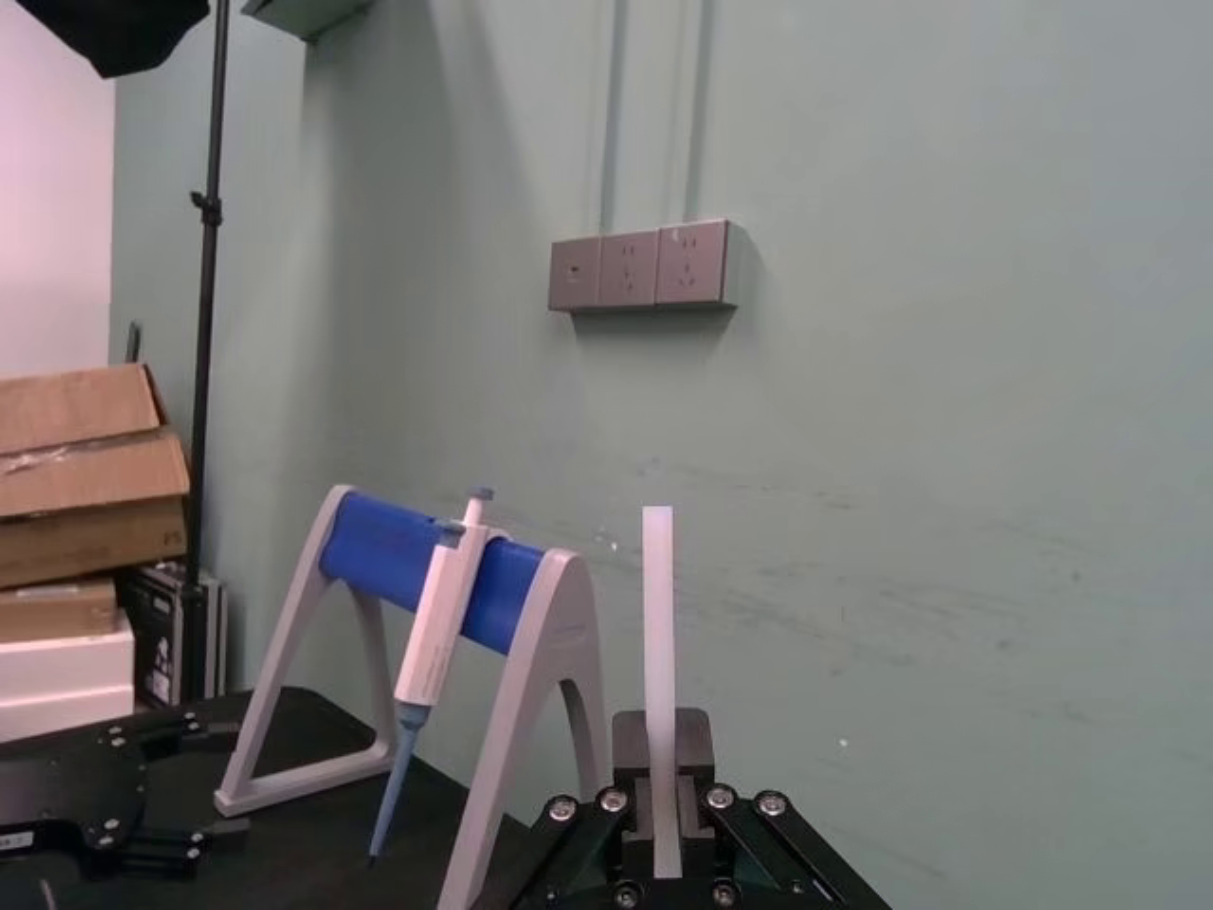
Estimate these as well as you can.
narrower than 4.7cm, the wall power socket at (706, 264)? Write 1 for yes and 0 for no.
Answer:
0
